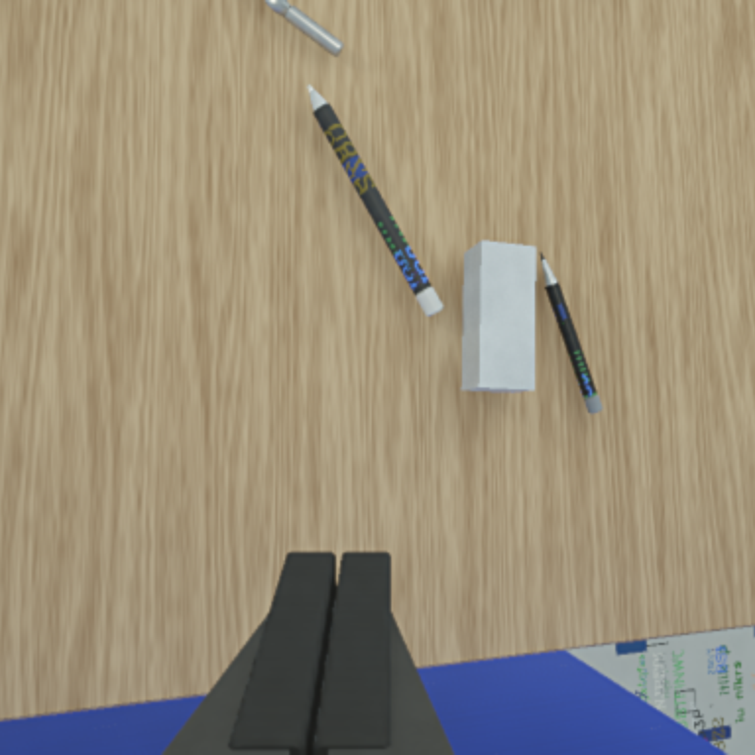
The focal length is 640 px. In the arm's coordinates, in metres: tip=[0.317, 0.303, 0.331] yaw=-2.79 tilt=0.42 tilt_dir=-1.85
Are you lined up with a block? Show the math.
Block: pixel (498, 317)
Going straight down, the gripper lands at: (257, 478)
Error right in the picture ≈ 0.124 m
Error up in the picture ≈ 0.086 m
Picture right, in the arm's axes = (cos(yaw), sin(yaw)) = (cos(-2.79), sin(-2.79)) = (-0.939, -0.344)
Picture up, in the arm's axes = (-sin(yaw), cos(yaw)) = (0.344, -0.939)
Move = error right * picture right + error up * picture up = 0.124 * (-0.939, -0.344) + 0.086 * (0.344, -0.939) = (-0.087, -0.123) m
New position = tip + move = (0.317, 0.303) + (-0.087, -0.123) = (0.230, 0.180) m
Distance to move = sqrt((-0.087)^2 + (-0.123)^2) = 0.151 m
Lined up (within 0.02 m)? 0.151 >= 0.02, so no
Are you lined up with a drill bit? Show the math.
Drill bit: pixel (307, 26)
Going straight down, the gripper lands at: (257, 478)
Error right in the picture ≈ 0.022 m
Error up in the picture ≈ 0.245 m
Picture right, in the arm's axes = (cos(yaw), sin(yaw)) = (cos(-2.79), sin(-2.79)) = (-0.939, -0.344)
Picture up, in the arm's axes = (-sin(yaw), cos(yaw)) = (0.344, -0.939)
Move = error right * picture right + error up * picture up = 0.022 * (-0.939, -0.344) + 0.245 * (0.344, -0.939) = (0.064, -0.238) m
New position = tip + move = (0.317, 0.303) + (0.064, -0.238) = (0.381, 0.065) m
Distance to move = sqrt(0.064^2 + (-0.238)^2) = 0.246 m
Lined up (within 0.02 m)? 0.246 >= 0.02, so no
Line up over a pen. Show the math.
Pen: pixel (374, 203)
Going straight down, the gripper lands at: (257, 478)
Error right in the picture ≈ 0.059 m
Error up in the picture ≈ 0.149 m
Picture right, in the arm's axes = (cos(yaw), sin(yaw)) = (cos(-2.79), sin(-2.79)) = (-0.939, -0.344)
Picture up, in the arm's axes = (-sin(yaw), cos(yaw)) = (0.344, -0.939)
Move = error right * picture right + error up * picture up = 0.059 * (-0.939, -0.344) + 0.149 * (0.344, -0.939) = (-0.004, -0.160) m
New position = tip + move = (0.317, 0.303) + (-0.004, -0.160) = (0.313, 0.143) m
Distance to move = sqrt((-0.004)^2 + (-0.160)^2) = 0.160 m
Already lined up (within 0.02 m)? 0.160 >= 0.02, so no
